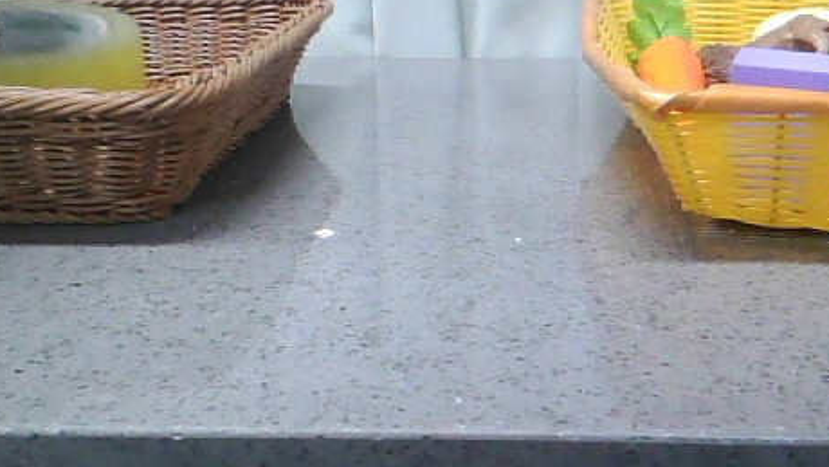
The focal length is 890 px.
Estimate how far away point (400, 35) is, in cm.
82.8
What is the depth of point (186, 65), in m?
0.66
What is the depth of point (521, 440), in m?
0.25
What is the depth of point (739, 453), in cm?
25.1
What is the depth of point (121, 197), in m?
0.39
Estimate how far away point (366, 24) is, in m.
0.83
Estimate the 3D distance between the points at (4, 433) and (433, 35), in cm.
65.2
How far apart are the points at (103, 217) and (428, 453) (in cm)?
22.9
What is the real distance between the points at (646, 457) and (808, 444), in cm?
4.6
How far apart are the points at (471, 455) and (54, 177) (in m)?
0.24
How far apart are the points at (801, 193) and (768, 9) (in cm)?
36.6
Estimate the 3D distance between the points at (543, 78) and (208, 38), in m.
0.33
